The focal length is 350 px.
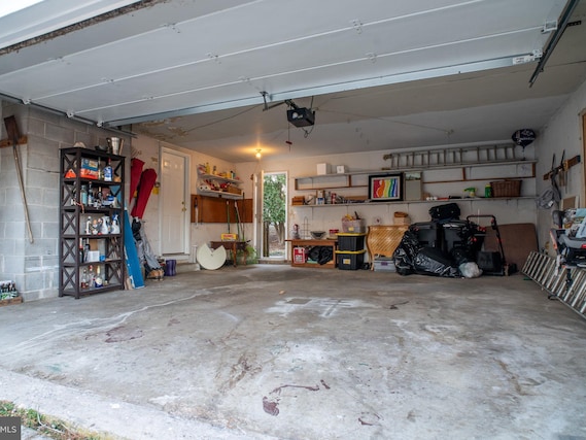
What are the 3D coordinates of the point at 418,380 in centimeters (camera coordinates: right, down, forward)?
(72, 92, 206)

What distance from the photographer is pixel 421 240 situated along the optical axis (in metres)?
7.10

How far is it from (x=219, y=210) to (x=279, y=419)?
24.5 feet

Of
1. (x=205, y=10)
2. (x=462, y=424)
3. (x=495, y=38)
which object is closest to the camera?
(x=462, y=424)

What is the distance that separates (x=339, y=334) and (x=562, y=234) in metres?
3.16

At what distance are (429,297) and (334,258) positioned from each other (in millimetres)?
3687

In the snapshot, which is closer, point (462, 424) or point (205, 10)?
point (462, 424)

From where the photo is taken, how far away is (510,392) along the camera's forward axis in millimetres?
1930

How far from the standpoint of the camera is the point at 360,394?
1.89 m

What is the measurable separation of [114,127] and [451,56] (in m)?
4.91

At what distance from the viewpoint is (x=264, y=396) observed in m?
1.85

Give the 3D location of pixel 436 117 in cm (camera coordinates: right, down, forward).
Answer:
(241, -172, 607)

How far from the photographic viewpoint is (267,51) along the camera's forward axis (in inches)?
120

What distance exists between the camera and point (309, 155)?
8867 millimetres

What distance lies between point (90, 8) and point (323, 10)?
60.2 inches

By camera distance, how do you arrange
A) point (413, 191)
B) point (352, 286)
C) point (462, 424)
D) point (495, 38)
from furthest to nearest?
point (413, 191) > point (352, 286) > point (495, 38) > point (462, 424)

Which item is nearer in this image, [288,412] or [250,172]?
[288,412]

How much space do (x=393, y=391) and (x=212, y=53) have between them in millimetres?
2912

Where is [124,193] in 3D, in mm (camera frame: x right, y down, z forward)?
(-2600, -412, 5329)

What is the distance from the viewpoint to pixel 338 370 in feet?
7.20

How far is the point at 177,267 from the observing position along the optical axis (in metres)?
7.16

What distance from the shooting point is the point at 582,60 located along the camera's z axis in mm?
4050

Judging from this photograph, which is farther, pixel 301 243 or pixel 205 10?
pixel 301 243
